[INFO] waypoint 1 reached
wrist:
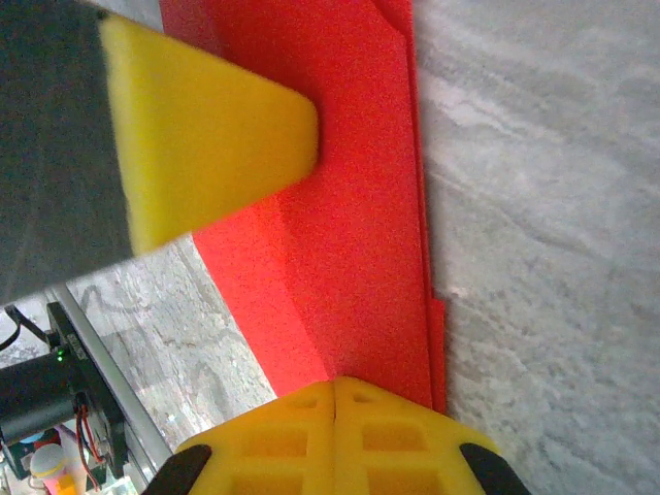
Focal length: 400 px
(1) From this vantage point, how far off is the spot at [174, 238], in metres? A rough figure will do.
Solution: 0.07
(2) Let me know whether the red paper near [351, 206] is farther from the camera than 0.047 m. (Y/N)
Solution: Y
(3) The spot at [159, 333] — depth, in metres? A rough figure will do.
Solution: 0.19
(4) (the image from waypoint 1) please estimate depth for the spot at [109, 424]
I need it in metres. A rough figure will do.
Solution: 0.29
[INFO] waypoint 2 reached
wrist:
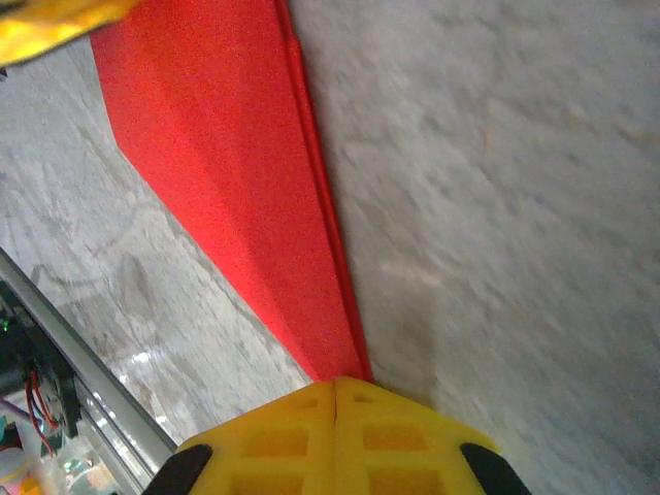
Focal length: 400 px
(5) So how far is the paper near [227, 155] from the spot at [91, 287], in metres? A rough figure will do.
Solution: 0.16
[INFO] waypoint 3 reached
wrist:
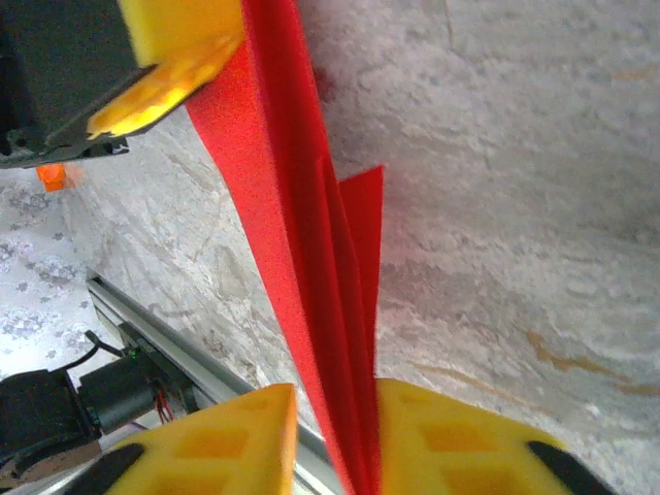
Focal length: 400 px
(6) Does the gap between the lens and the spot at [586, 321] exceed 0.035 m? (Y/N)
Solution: Y
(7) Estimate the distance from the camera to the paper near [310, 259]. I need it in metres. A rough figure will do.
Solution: 0.10
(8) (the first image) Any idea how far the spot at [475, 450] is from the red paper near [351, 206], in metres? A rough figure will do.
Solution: 0.05
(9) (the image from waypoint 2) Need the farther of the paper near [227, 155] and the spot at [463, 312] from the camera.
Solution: paper near [227, 155]
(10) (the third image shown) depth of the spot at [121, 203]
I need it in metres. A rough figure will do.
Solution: 0.32
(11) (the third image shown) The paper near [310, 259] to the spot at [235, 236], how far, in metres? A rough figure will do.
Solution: 0.10
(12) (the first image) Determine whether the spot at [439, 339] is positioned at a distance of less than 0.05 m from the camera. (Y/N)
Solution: N
